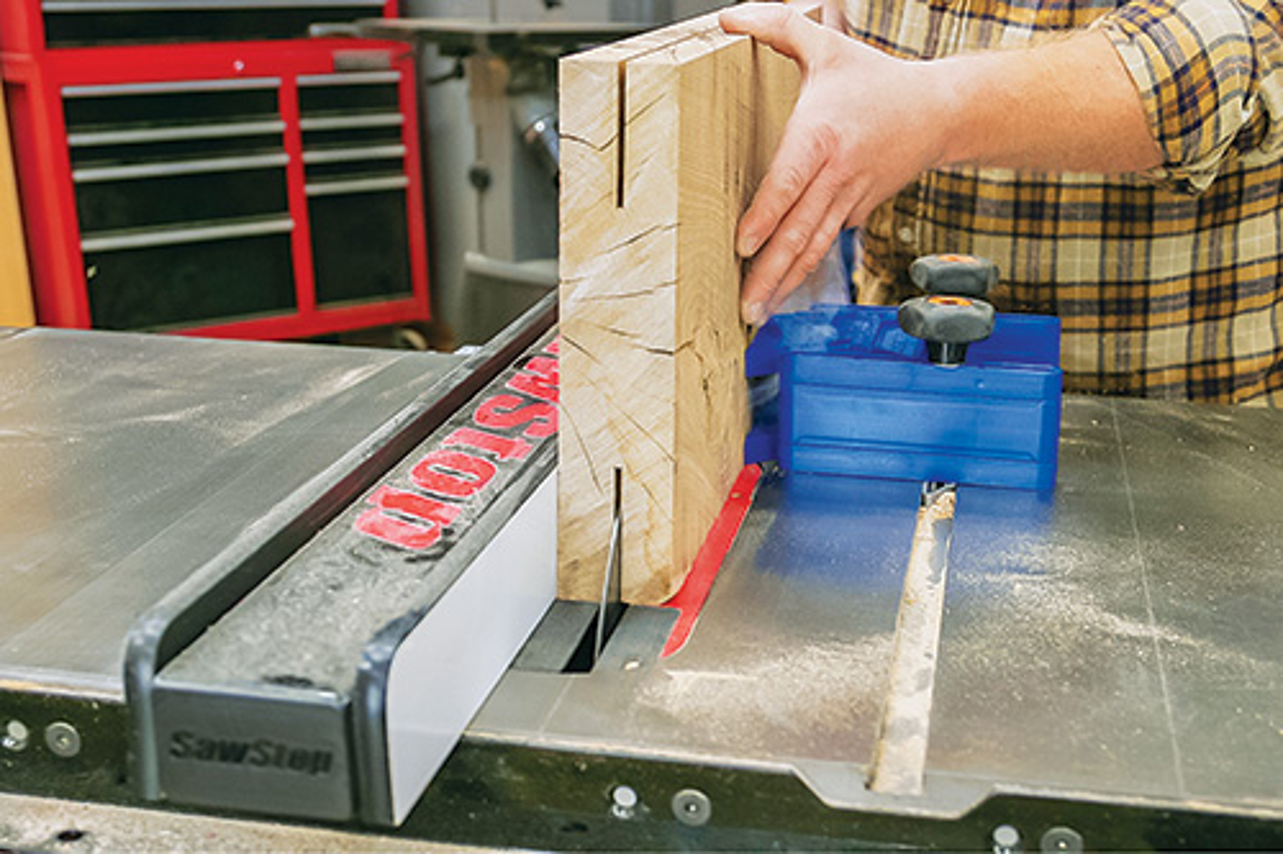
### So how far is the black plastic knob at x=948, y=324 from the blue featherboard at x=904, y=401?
5 centimeters.

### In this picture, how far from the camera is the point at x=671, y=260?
108 centimeters.

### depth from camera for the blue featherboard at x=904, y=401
125 centimeters.

